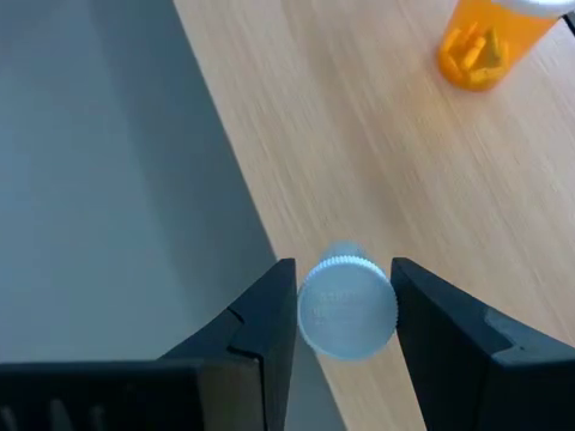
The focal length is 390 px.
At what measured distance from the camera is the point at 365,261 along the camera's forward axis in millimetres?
97

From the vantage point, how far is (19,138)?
0.833 ft

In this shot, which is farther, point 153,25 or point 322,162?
point 153,25

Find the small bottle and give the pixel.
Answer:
(345, 304)

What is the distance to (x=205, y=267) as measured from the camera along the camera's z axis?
0.230m

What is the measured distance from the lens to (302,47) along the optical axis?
0.680 feet

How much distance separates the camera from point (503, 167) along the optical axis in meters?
0.187

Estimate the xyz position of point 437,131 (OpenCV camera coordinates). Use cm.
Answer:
(7.7, -4.3, 19.3)

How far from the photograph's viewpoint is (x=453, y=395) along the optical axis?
73 mm

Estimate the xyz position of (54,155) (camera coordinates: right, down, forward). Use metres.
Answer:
(-0.144, -0.037, 0.250)

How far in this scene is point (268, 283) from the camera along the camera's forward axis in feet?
0.287

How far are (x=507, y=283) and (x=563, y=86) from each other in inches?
4.36

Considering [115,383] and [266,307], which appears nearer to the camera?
[115,383]

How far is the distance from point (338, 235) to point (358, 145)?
4.7cm

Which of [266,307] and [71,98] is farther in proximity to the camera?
[71,98]

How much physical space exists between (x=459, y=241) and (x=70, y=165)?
0.230 metres

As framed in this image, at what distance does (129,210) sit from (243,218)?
6.9 centimetres

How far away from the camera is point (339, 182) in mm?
190
